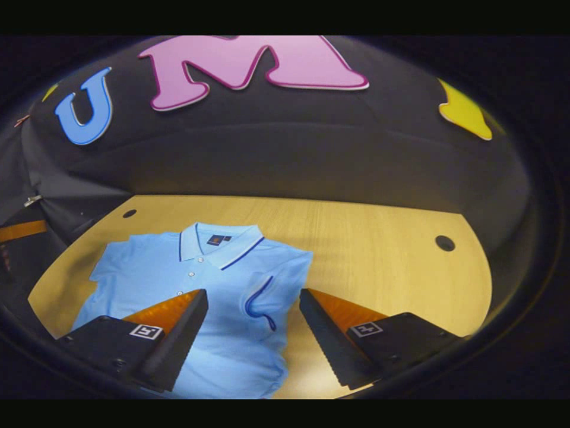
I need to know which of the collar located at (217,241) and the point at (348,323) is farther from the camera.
the collar located at (217,241)
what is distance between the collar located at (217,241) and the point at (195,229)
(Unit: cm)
about 6.8 cm
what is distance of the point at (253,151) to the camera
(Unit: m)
about 0.348 m
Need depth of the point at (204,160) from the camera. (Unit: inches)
about 14.6 in
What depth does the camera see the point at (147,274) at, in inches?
about 9.5 in
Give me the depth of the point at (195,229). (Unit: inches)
about 13.7 in
